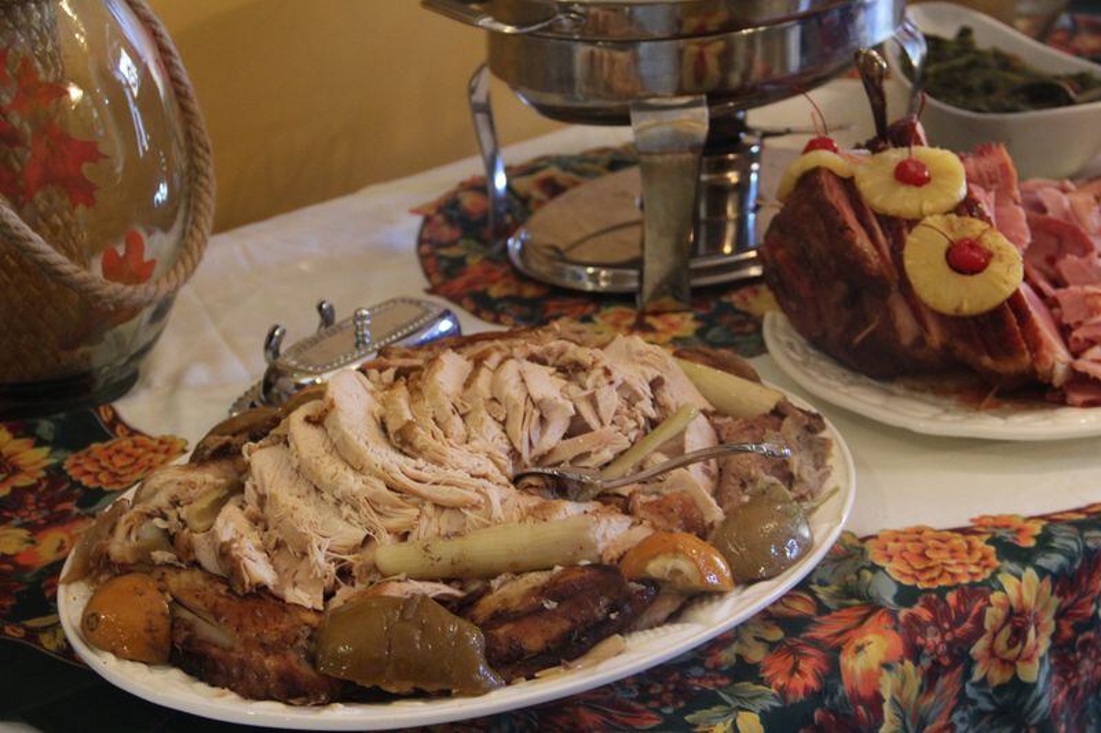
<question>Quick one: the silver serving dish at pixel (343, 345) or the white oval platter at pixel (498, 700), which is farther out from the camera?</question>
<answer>the silver serving dish</answer>
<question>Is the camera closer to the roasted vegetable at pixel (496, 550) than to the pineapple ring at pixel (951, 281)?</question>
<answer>yep</answer>
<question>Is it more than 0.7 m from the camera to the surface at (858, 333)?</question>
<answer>yep</answer>
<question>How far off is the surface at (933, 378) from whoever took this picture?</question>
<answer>approx. 1.40 m</answer>
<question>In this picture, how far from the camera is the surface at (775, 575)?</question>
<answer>approx. 1.14 m</answer>
